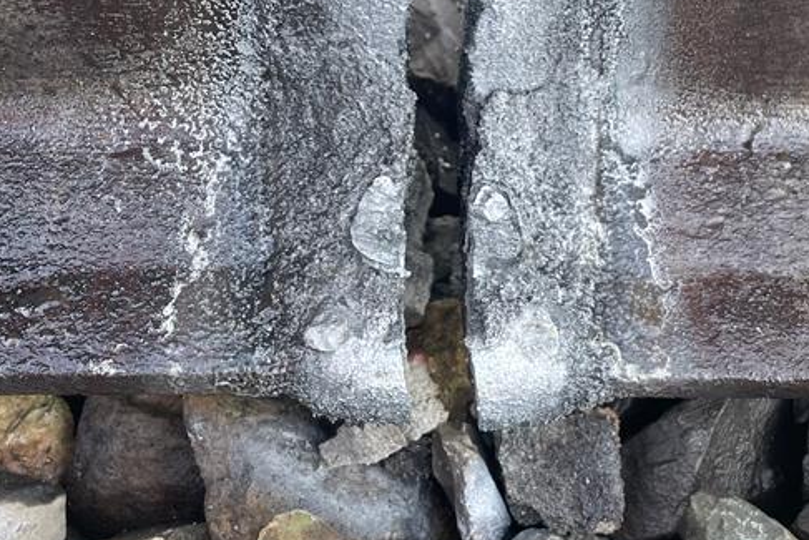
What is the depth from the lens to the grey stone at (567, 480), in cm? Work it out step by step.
Edges: (499, 472), (622, 472)
True span across the view ≈ 2.8 cm
Apparent span = 622 − 499 = 123 px
Focal length ≈ 1460 px
Distance = focal length × true span ÷ apparent span = 1460 × 2.8 ÷ 123 = 33.2 cm
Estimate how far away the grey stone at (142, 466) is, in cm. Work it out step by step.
Edges: (120, 396), (120, 534)
True span across the view ≈ 3.2 cm
Apparent span = 534 − 396 = 138 px
Distance = focal length × true span ÷ apparent span = 1460 × 3.2 ÷ 138 = 33.9 cm
